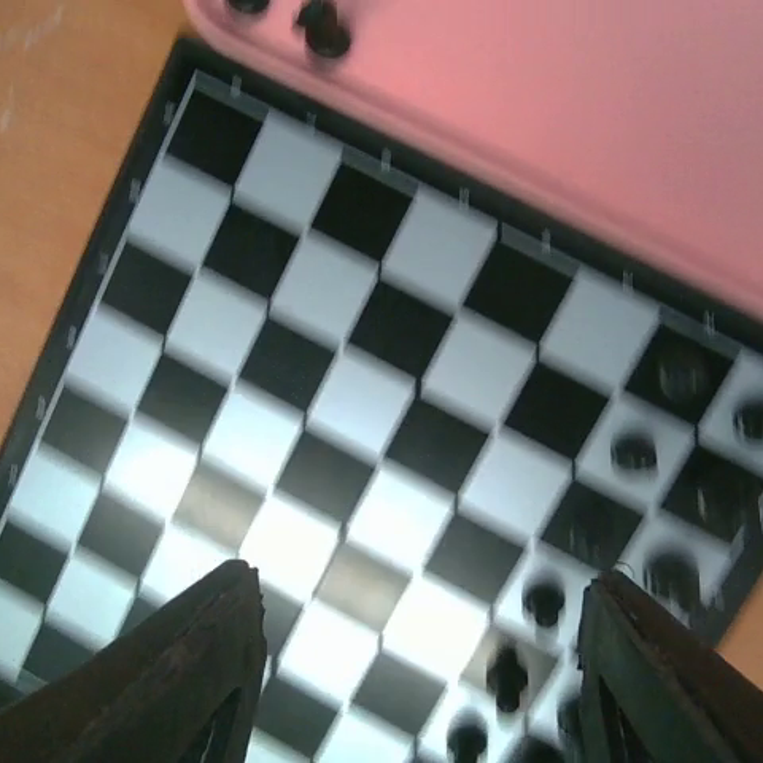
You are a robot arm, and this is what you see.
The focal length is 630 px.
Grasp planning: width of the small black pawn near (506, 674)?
0.016 m
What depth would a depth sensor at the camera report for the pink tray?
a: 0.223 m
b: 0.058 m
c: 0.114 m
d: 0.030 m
a
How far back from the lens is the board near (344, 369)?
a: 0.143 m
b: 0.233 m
b
